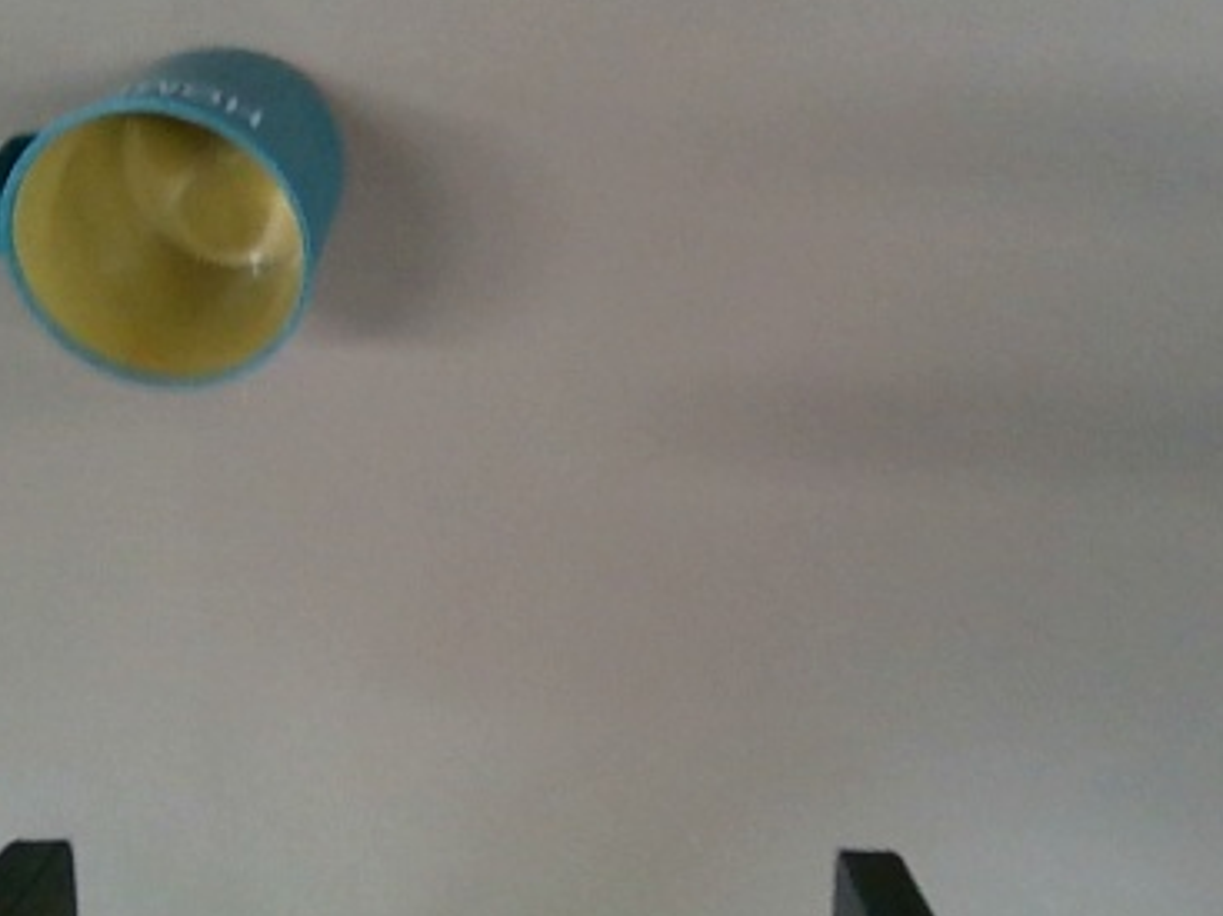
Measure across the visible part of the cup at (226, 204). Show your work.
Physical span ≈ 10.9 cm
Edges: (29, 305), (340, 146)
Span in pixels = √((340 - 29)² + (305 - 146)²) = 349 px
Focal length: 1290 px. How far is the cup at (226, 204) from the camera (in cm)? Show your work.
Distance = focal length × physical span / span in pixels = 1290 × 10.9 / 349 = 40.3 cm
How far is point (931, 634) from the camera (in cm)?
51.0
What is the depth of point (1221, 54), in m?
0.413
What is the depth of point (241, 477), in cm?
48.6
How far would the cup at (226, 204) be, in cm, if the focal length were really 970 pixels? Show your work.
Distance = focal length × physical span / span in pixels = 970 × 10.9 / 349 = 30.3 cm
